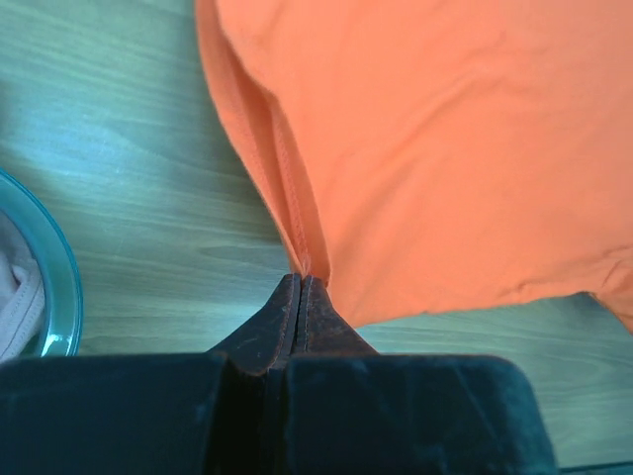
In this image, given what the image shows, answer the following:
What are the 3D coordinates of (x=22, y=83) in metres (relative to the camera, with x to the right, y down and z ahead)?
(-0.167, -0.090, 0.216)

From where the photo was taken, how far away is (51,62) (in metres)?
0.221

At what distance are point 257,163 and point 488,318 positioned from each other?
0.282 metres

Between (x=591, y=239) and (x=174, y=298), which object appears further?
(x=591, y=239)

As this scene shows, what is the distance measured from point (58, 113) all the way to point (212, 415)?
0.827ft

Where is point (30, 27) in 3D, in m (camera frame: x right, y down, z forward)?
(-0.162, -0.121, 0.216)

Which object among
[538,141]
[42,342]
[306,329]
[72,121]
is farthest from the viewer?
[538,141]

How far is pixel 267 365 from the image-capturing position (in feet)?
0.227

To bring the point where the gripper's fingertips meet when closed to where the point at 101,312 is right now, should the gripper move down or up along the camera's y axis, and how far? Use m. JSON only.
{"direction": "down", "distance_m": 0.027}

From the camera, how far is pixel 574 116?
15.36 inches

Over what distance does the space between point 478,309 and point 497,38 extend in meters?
0.250

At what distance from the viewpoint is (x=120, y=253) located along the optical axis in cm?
24.2

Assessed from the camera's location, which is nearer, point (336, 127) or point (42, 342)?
point (42, 342)

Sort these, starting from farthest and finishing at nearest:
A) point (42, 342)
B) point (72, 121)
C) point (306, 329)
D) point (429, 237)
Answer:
point (429, 237)
point (72, 121)
point (42, 342)
point (306, 329)

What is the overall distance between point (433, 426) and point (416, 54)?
0.338 metres

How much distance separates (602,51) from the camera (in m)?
0.397

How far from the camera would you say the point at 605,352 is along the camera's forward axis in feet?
1.515

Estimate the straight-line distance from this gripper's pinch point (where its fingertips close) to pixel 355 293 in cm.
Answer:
15.9

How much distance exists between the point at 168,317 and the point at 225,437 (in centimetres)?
23.3

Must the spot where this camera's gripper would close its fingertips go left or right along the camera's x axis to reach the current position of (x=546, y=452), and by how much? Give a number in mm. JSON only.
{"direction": "right", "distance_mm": 24}

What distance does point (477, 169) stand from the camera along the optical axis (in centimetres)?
34.9

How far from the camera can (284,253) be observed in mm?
286

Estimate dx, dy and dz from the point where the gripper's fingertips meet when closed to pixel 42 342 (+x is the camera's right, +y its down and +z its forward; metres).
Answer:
(-0.125, 0.031, 0.032)

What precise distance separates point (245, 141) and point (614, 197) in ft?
1.347

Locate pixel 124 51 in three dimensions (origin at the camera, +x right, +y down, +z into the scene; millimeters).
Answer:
(-120, -117, 235)

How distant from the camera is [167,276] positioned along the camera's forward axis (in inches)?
9.99

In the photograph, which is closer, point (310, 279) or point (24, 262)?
point (310, 279)
